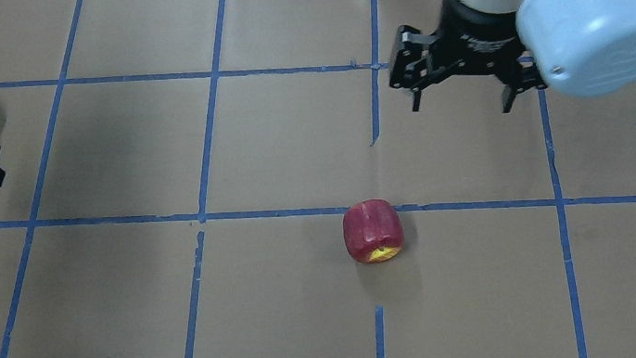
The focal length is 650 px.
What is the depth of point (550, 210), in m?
0.865
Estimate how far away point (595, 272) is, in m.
0.833
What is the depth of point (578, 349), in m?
0.794
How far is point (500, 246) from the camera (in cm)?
85.1
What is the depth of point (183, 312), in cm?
83.7
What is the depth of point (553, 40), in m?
0.345
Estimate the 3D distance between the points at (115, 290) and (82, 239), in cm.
9.3
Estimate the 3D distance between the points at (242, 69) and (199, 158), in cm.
16.1
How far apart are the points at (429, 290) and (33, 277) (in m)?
0.529
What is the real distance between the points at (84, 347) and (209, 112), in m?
0.372
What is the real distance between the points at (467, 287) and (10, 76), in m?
0.778
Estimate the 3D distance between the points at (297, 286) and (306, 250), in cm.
5.1
